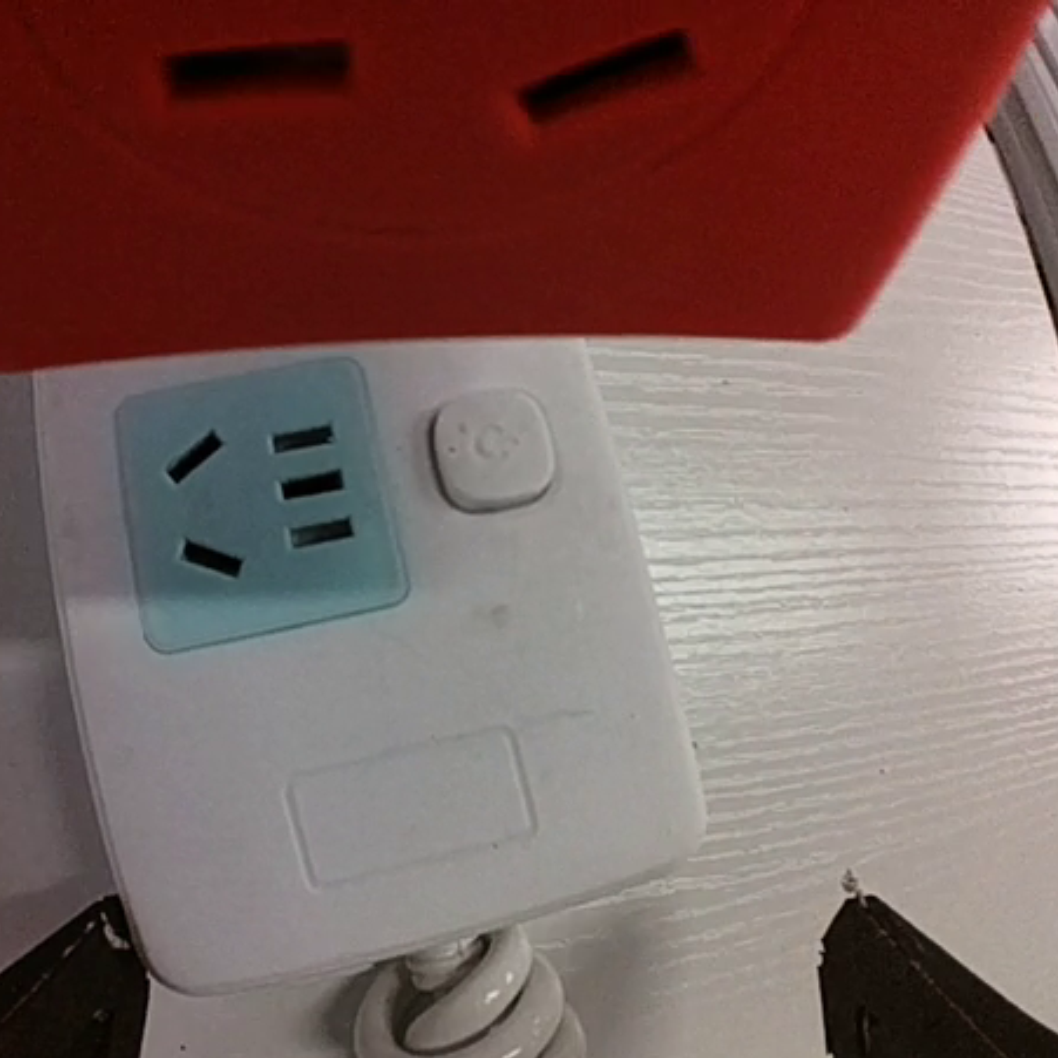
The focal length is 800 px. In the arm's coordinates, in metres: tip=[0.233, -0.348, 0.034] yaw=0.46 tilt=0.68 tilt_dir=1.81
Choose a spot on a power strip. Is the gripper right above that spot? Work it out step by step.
Power strip: pixel (392, 775)
Going straight down, the gripper lands at: (469, 940)
Gap right in the image: about -0.012 m
Gap up in the image: about 0.025 m
Image right, in the arm's axes = (cos(yaw), sin(yaw)) = (cos(0.46), sin(0.46)) = (0.896, 0.444)
Image up, in the arm's axes = (-sin(yaw), cos(yaw)) = (-0.444, 0.896)
Move = gap right * image right + gap up * image up = -0.012 * (0.896, 0.444) + 0.025 * (-0.444, 0.896) = (-0.022, 0.017) m
Target = tip + move = (0.233, -0.348) + (-0.022, 0.017) = (0.211, -0.331) m
Distance to move = sqrt((-0.022)^2 + 0.017^2) = 0.028 m
Lined up (within 0.02 m)? 0.028 >= 0.02, so no
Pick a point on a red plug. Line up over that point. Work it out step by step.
Red plug: pixel (439, 165)
Going straight down, the gripper lands at: (469, 940)
Gap right in the image: about -0.015 m
Gap up in the image: about 0.055 m
Image right, in the arm's axes = (cos(yaw), sin(yaw)) = (cos(0.46), sin(0.46)) = (0.896, 0.444)
Image up, in the arm's axes = (-sin(yaw), cos(yaw)) = (-0.444, 0.896)
Move = gap right * image right + gap up * image up = -0.015 * (0.896, 0.444) + 0.055 * (-0.444, 0.896) = (-0.038, 0.043) m
Target = tip + move = (0.233, -0.348) + (-0.038, 0.043) = (0.195, -0.305) m
Distance to move = sqrt((-0.038)^2 + 0.043^2) = 0.057 m
Already lined up (within 0.02 m)? 0.057 >= 0.02, so no
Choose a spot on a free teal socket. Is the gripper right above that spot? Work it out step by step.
Free teal socket: pixel (259, 498)
Going straight down, the gripper lands at: (469, 940)
Gap right in the image: about -0.029 m
Gap up in the image: about 0.058 m
Image right, in the arm's axes = (cos(yaw), sin(yaw)) = (cos(0.46), sin(0.46)) = (0.896, 0.444)
Image up, in the arm's axes = (-sin(yaw), cos(yaw)) = (-0.444, 0.896)
Move = gap right * image right + gap up * image up = -0.029 * (0.896, 0.444) + 0.058 * (-0.444, 0.896) = (-0.052, 0.039) m
Target = tip + move = (0.233, -0.348) + (-0.052, 0.039) = (0.181, -0.309) m
Distance to move = sqrt((-0.052)^2 + 0.039^2) = 0.065 m
Lined up (within 0.02 m)? 0.065 >= 0.02, so no
